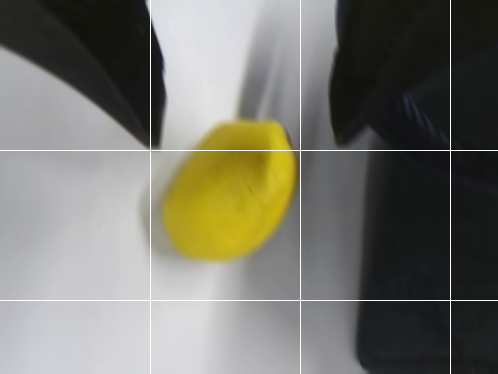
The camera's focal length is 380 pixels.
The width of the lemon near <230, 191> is 65 mm.
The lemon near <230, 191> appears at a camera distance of 141 mm.
